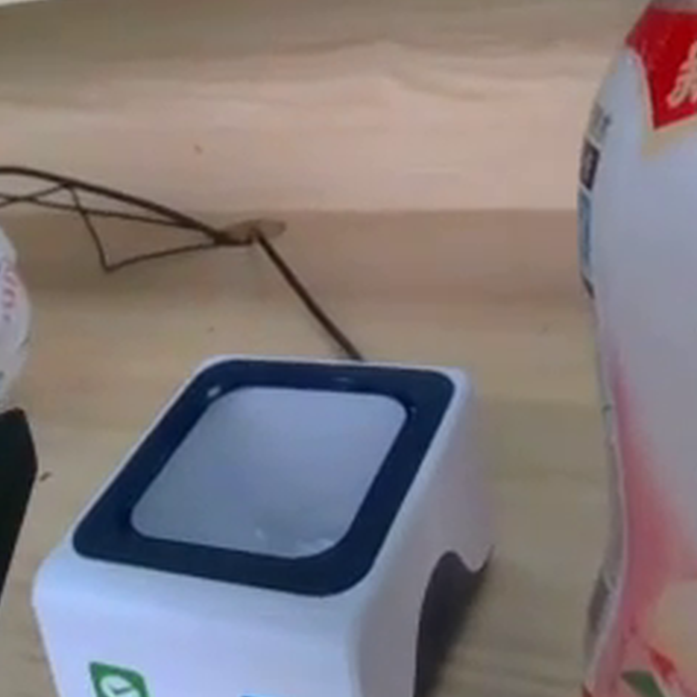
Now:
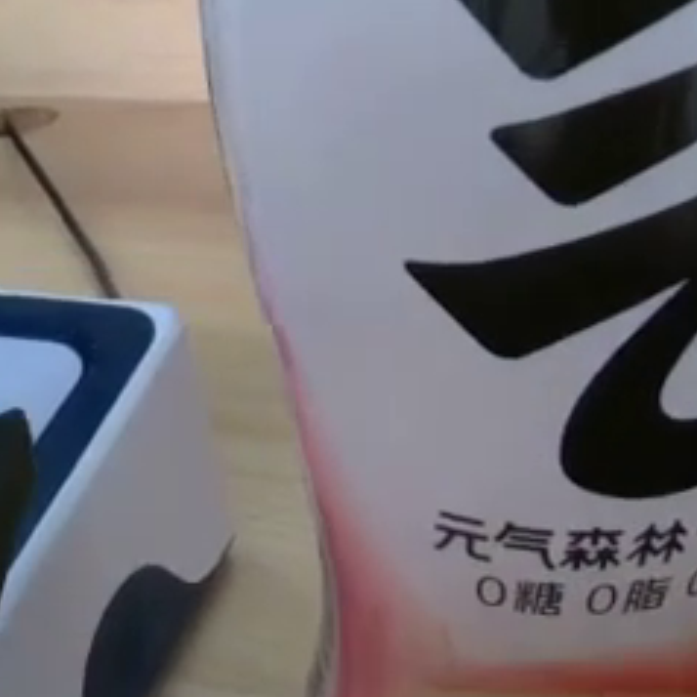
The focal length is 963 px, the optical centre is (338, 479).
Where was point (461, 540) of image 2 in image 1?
out of view
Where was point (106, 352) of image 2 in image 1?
[421, 401]
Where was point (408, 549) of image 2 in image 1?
[684, 485]
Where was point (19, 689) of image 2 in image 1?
[391, 616]
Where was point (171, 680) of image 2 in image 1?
[456, 643]
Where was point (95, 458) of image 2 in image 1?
[426, 470]
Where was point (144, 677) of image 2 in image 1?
[444, 634]
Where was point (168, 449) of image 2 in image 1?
[462, 470]
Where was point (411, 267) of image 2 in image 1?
out of view
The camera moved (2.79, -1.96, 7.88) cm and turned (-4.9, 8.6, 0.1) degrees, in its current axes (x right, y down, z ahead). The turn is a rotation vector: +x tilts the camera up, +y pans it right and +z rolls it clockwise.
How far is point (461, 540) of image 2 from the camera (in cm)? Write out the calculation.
In image 1: out of view, so can't triangulate
Estimated depth ≈ 8.6 cm
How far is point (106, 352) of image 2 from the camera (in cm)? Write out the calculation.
In image 1: (421, 401)
Lens distortion: small
Corrected for the turn = (421, 401) rotated by (4.9, -8.6, -0.1) degrees = (276, 317)
Shift in x = 276 - 106 = 170 px
Pixels from centre = 276 - 338 = -62 px
Depth = (focal length × move right - pixels from centre × move ahead) / shift = (963 × 2.79 - (-62) × 7.88) / 170 = (2686.77 - (-488.56)) / 170 = 3175.33 / 170 = 18.7 cm
